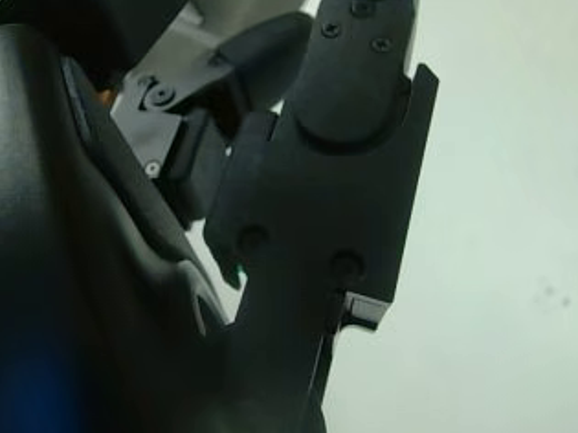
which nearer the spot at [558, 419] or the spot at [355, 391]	spot at [558, 419]
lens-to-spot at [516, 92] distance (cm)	24.4
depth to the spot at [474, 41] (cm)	27.1
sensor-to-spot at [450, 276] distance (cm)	25.0
